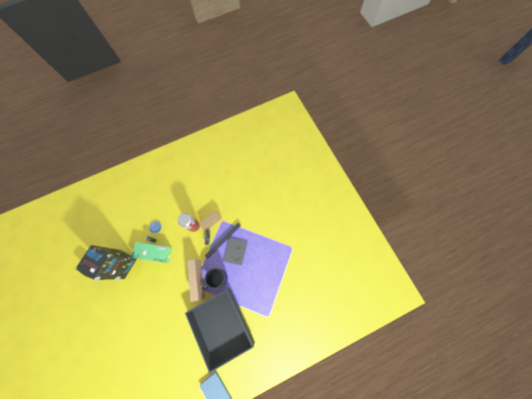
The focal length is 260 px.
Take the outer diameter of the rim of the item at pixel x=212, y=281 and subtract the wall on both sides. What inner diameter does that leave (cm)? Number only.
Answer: 6.6
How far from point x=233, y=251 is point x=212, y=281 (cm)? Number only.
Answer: 14.4
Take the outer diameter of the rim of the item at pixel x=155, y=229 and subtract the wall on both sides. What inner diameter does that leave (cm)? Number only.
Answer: 4.8
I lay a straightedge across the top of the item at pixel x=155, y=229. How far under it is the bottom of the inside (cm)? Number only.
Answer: 0.8
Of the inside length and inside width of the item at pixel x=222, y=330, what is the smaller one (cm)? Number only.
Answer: 16.1
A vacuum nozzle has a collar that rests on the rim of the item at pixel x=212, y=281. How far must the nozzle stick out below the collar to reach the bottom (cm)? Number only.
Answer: 8.7
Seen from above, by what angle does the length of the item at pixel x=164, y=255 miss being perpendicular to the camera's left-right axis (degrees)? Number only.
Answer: 77
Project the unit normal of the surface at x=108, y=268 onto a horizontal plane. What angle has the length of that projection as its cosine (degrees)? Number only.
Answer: 0
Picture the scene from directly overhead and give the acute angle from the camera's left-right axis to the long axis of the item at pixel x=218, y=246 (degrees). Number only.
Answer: 46
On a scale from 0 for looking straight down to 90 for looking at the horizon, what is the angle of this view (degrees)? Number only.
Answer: 17
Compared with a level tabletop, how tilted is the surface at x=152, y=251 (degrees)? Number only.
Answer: 0
